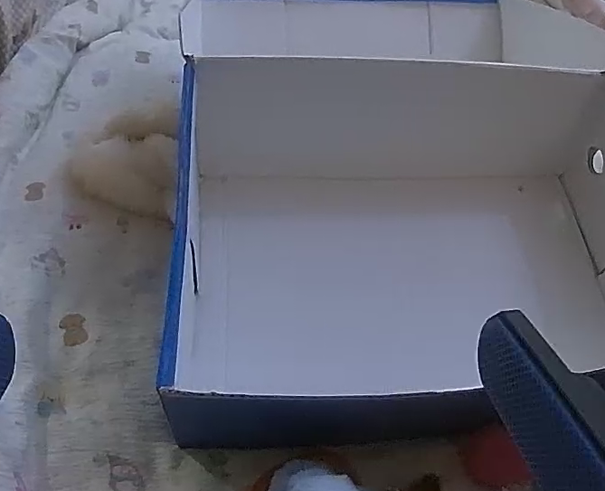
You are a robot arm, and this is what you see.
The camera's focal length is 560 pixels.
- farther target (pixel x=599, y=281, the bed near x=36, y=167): bed near x=36, y=167
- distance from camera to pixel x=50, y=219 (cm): 45
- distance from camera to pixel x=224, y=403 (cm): 24
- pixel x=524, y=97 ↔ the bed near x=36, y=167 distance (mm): 442
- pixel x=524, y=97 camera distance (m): 0.40
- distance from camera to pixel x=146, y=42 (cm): 69
